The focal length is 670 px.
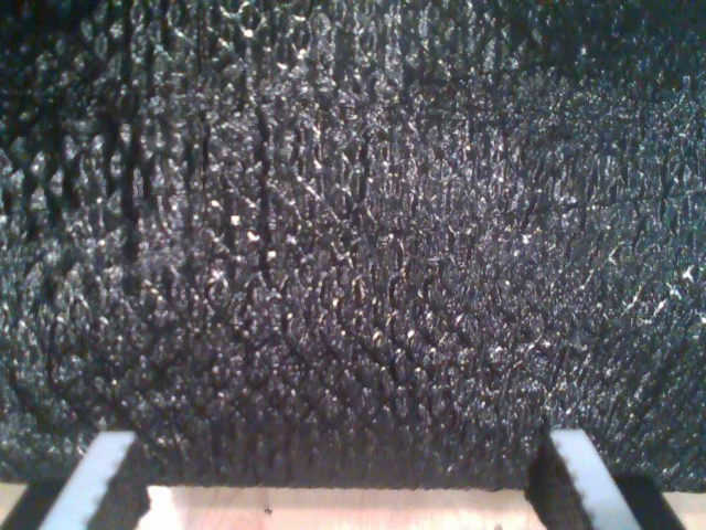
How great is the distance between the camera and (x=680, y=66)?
26.8 cm

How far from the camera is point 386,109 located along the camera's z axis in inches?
9.72

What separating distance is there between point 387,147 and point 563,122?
6.9 centimetres

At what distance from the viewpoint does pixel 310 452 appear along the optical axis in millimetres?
240

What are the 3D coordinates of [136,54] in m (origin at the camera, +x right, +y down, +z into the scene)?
(-0.076, -0.075, 0.235)

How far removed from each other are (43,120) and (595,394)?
219 millimetres

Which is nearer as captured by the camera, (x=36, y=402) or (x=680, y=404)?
(x=36, y=402)

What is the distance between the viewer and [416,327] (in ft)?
0.802

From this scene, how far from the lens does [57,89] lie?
9.04 inches

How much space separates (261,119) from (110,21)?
61mm

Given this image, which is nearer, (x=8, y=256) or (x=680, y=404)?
(x=8, y=256)

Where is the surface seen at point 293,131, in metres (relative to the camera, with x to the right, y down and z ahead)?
(-0.022, -0.049, 0.241)

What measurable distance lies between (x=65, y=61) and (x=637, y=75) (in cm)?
21.1

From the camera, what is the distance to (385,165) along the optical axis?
0.804 ft

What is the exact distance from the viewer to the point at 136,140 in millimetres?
232

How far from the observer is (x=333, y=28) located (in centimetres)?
24.6

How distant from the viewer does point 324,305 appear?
0.784 feet

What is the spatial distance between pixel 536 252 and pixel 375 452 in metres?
0.095

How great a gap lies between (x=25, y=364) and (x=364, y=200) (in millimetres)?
127

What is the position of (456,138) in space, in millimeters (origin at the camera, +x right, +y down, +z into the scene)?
(38, -49, 250)
